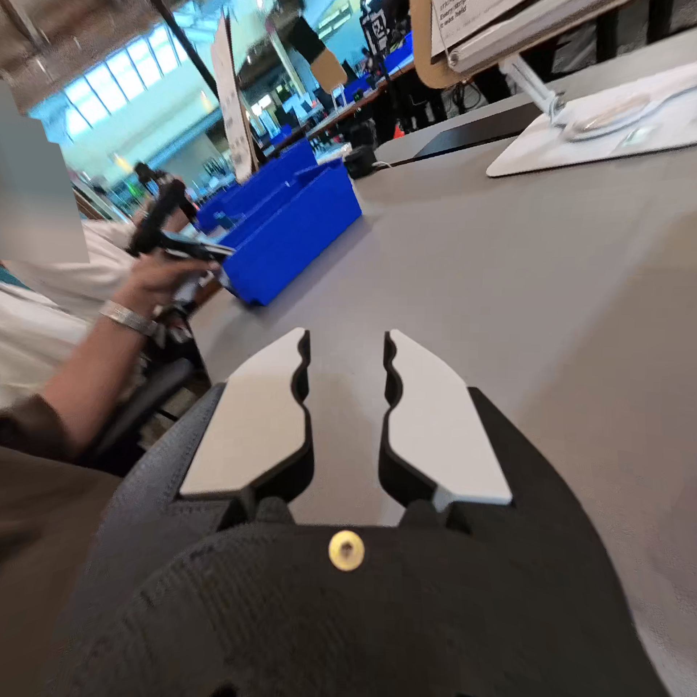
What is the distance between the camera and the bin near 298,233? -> 50.5 cm
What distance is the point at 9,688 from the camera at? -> 16.3 cm
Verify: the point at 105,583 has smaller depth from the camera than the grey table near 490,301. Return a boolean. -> True
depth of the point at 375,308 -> 34.1 cm
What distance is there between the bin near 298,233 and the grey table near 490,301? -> 36.3 cm
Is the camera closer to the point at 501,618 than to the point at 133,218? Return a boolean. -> True
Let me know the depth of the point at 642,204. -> 23.7 cm
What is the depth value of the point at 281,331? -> 43.0 cm
